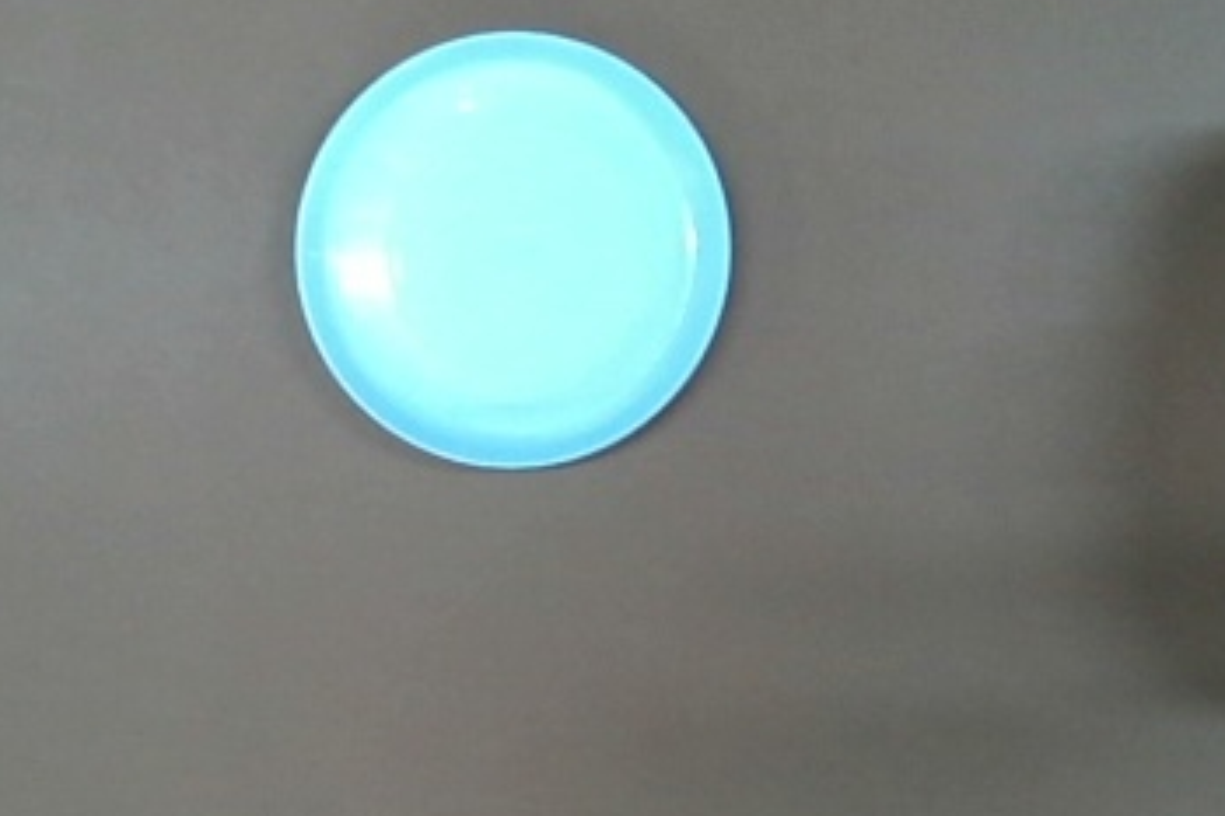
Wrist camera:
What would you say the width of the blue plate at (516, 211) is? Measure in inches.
I'd put it at 7.3 inches.
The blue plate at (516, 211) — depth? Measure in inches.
About 23.4 inches from the camera.
